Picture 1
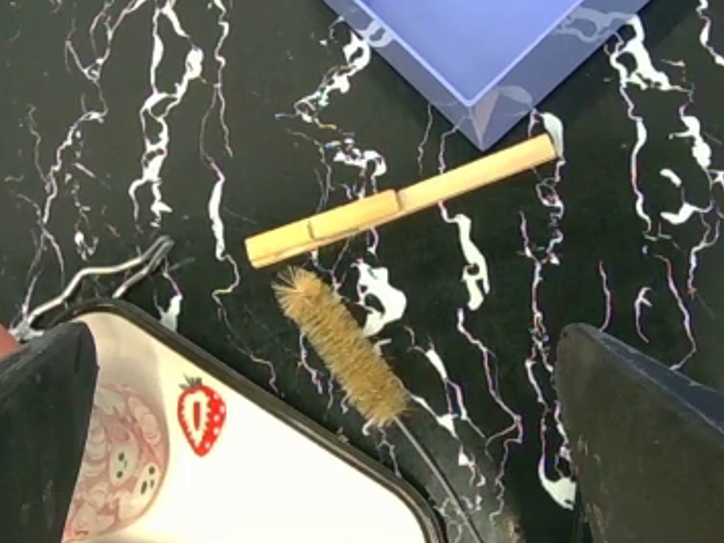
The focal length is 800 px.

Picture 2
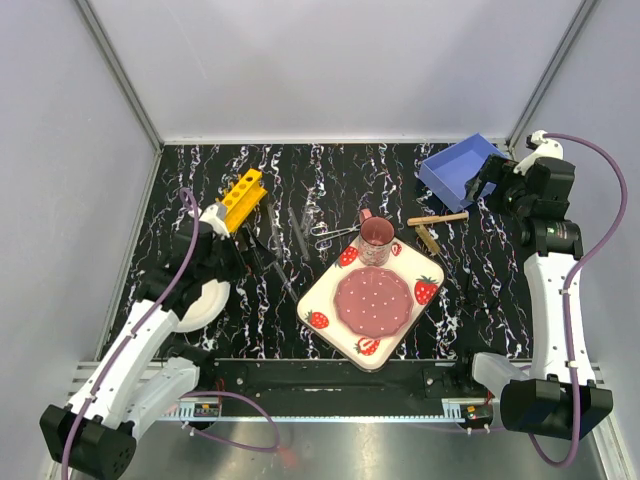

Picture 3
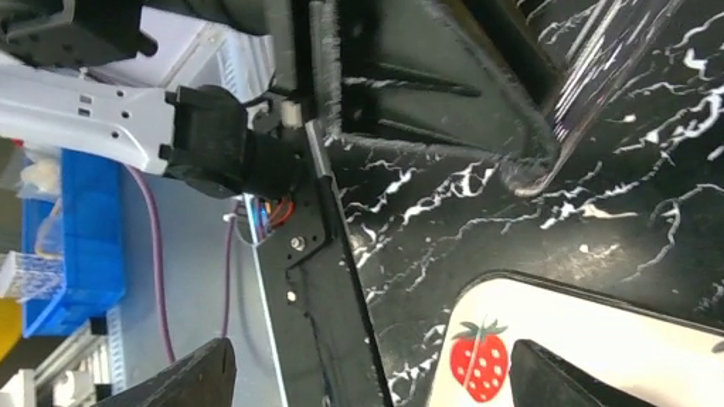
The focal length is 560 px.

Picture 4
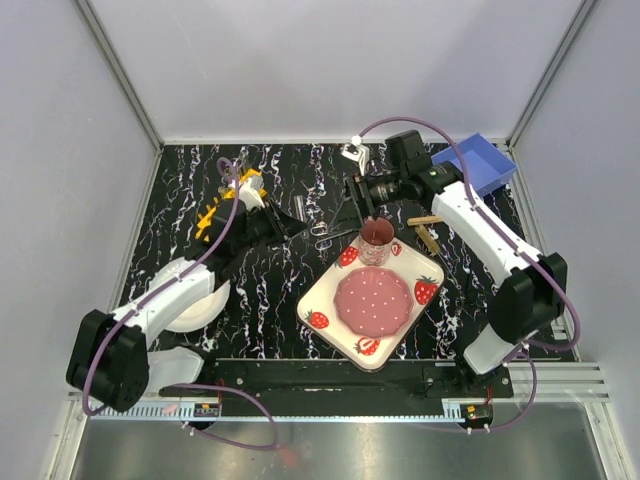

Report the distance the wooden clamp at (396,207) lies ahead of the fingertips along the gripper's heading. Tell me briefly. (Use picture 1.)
The wooden clamp at (396,207): 21.2 centimetres.
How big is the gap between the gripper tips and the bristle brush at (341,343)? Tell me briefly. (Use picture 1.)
Looks like 27.6 centimetres.
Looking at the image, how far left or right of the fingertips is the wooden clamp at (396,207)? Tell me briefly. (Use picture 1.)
Just about 3.7 centimetres to the right.
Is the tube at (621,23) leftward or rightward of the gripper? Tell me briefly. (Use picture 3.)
Right, as far as I can tell.
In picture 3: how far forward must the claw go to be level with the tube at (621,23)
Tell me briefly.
The tube at (621,23): 7.7 centimetres.
